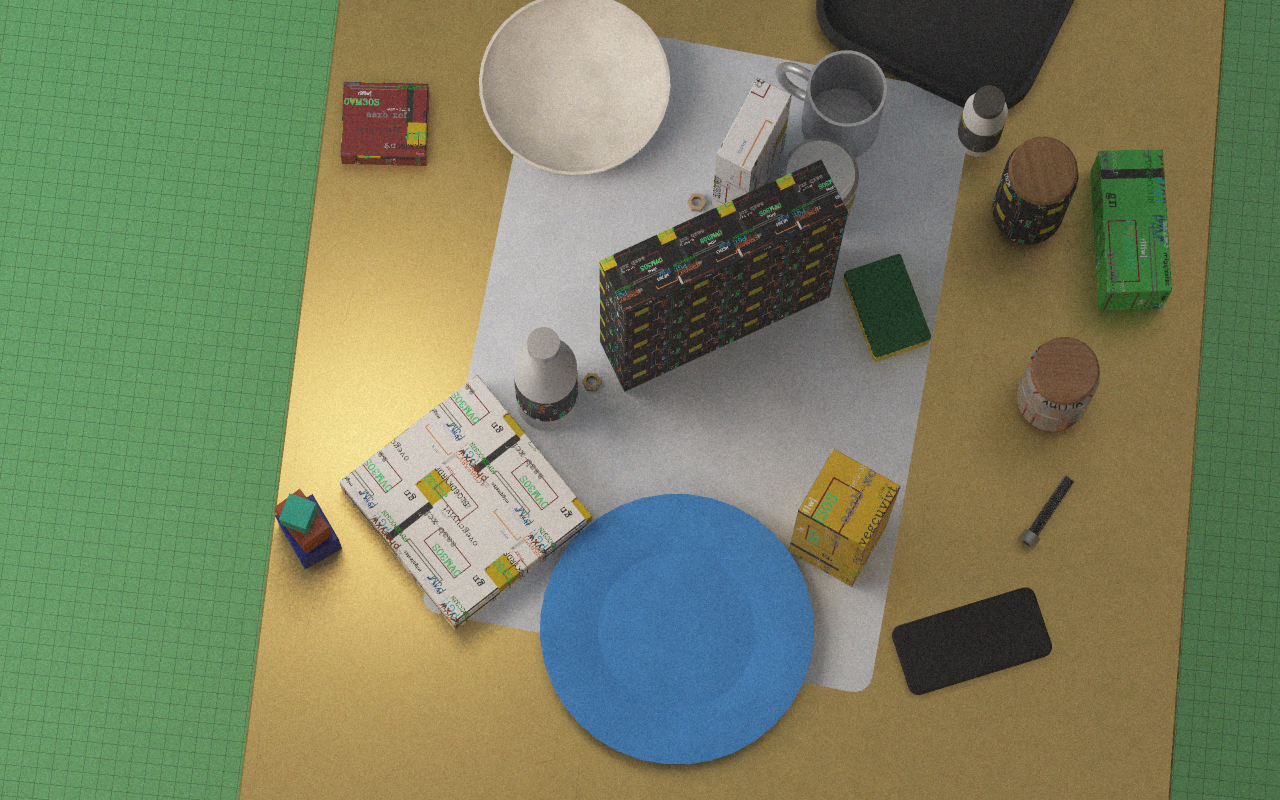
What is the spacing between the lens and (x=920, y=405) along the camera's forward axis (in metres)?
3.742

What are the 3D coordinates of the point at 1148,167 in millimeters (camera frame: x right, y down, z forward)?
(493, -225, 3727)

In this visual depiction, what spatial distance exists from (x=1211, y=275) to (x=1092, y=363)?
904 mm

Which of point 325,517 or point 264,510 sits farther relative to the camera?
point 264,510

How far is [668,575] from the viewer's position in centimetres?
369.8

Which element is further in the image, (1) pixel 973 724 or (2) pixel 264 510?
(2) pixel 264 510

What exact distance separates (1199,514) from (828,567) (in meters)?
0.887

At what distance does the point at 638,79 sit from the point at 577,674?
59.7 centimetres

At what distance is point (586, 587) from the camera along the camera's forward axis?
3688 millimetres

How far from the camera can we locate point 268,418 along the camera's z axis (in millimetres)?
4447

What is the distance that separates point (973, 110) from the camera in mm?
3707

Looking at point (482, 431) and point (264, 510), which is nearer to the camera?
point (482, 431)

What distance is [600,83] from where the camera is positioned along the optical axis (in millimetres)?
3810

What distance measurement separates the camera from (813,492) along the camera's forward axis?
351.6cm

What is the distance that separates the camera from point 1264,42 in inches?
179.57

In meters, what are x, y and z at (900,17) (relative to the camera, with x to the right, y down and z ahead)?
(0.259, -0.381, 3.830)

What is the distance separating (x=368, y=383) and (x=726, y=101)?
0.453 m
